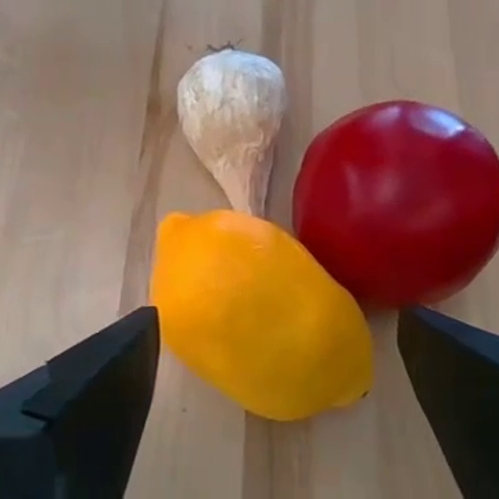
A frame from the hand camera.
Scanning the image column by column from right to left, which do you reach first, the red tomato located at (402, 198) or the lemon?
The red tomato.
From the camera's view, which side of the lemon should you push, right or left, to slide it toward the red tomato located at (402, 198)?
Left.
